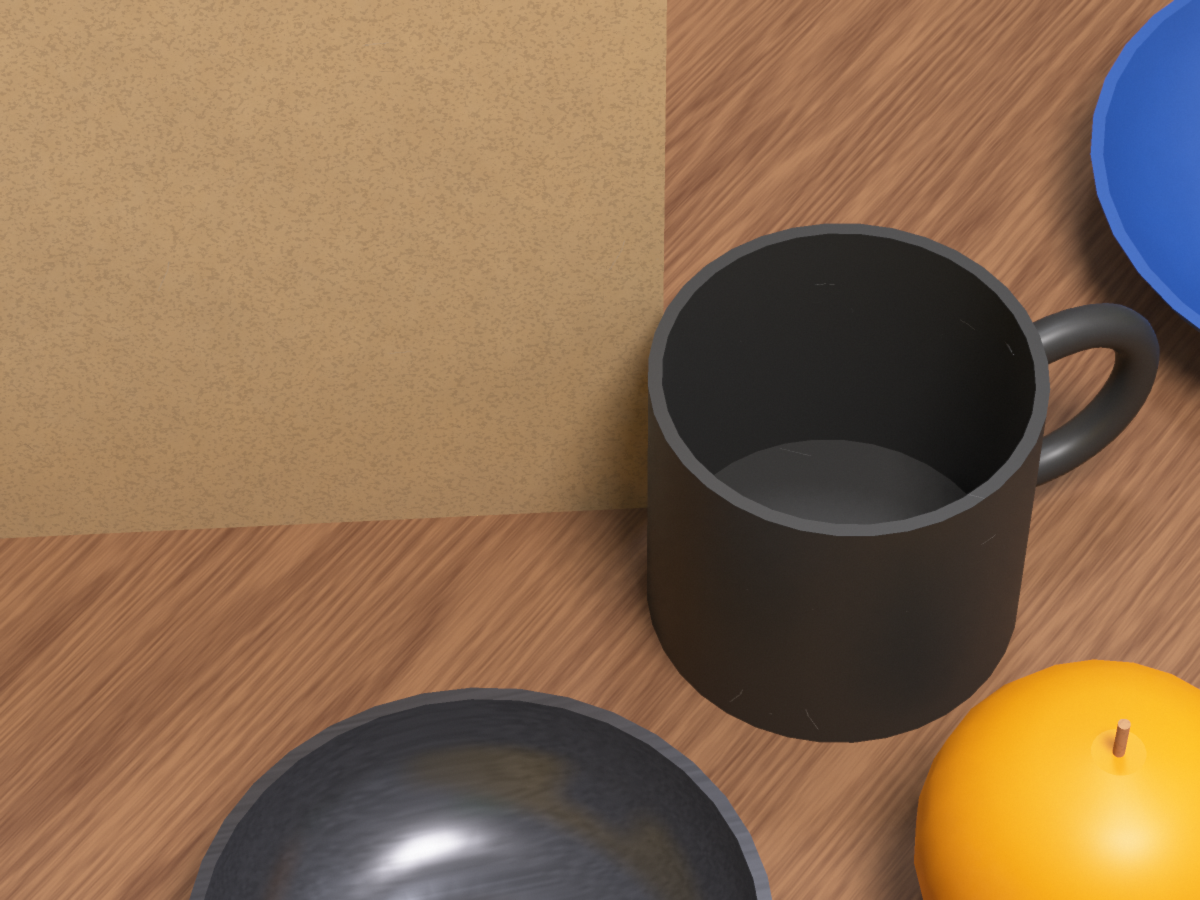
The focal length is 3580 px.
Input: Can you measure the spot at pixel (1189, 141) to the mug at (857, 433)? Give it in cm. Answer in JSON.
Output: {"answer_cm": 12.4}
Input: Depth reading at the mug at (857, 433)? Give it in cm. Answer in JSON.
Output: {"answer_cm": 84.2}
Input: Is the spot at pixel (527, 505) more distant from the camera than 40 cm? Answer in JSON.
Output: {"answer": true}
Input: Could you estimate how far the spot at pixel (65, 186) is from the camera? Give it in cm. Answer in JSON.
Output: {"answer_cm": 73.9}
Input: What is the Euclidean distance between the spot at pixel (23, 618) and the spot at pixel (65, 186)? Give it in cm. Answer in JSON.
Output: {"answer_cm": 12.5}
